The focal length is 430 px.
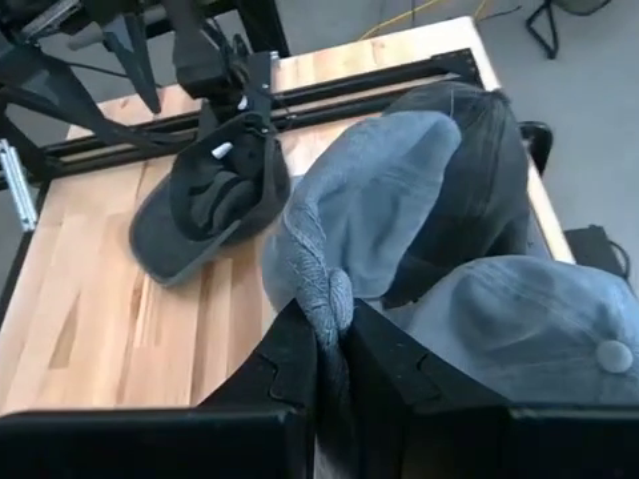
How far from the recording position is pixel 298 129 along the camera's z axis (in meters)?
0.697

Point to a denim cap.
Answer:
[538, 331]

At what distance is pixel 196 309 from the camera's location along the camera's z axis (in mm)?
560

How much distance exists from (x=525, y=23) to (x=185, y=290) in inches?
80.52

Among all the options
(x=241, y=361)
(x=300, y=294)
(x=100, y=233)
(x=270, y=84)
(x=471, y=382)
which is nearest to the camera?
(x=471, y=382)

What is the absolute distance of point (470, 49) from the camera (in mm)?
683

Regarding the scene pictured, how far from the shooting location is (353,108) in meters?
0.680

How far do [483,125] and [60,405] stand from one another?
57.4cm

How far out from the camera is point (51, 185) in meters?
0.752

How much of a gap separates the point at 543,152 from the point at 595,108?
135.0 cm

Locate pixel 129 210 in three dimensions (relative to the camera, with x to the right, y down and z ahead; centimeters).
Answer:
(-30.8, -4.6, 67.8)

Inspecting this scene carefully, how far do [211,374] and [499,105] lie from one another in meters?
0.414

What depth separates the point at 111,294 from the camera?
598 millimetres

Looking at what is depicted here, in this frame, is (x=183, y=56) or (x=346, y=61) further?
(x=346, y=61)

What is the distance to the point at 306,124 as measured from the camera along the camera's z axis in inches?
27.44

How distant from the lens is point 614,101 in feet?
5.413

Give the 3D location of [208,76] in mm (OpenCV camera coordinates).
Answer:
(-155, -226, 587)

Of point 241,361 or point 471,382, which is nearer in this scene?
point 471,382
